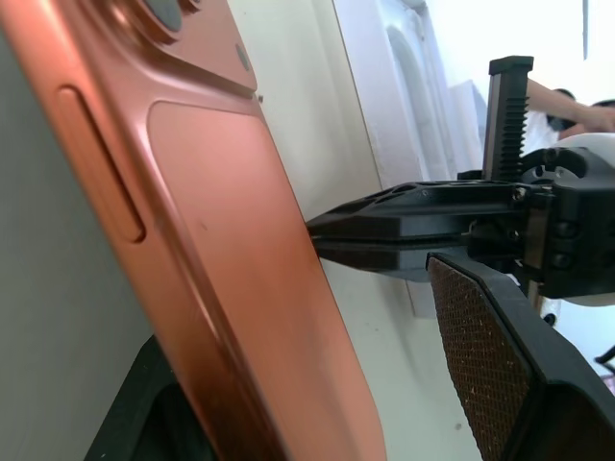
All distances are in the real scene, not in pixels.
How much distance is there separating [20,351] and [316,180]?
0.105 m

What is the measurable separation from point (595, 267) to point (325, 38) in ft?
0.460

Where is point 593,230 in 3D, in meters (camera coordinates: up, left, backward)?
(0.000, -0.089, -0.117)

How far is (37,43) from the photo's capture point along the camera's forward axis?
0.046m

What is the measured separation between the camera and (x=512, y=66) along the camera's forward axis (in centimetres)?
13.9

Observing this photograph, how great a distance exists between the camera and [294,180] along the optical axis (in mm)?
133

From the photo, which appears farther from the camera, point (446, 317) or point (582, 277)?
point (582, 277)

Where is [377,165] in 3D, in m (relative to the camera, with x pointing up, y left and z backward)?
(0.033, -0.035, -0.191)

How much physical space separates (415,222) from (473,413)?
66mm

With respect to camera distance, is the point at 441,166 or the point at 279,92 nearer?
the point at 279,92

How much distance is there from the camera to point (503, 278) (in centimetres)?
7.5

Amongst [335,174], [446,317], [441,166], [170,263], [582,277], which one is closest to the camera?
[170,263]

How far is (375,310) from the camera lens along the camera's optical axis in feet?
0.534

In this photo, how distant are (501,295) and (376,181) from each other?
12.3 cm

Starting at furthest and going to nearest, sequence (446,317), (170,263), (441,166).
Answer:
(441,166)
(446,317)
(170,263)

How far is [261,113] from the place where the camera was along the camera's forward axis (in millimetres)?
126

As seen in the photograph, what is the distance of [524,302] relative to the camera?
69 mm

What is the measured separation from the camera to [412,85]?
21.7cm

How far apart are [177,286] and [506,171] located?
13.8 centimetres

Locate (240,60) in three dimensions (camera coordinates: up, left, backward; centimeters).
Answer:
(4.9, 1.9, -10.7)

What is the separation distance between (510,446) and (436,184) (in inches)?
3.53

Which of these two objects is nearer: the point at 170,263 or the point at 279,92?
the point at 170,263

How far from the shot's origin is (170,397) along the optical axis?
0.063m
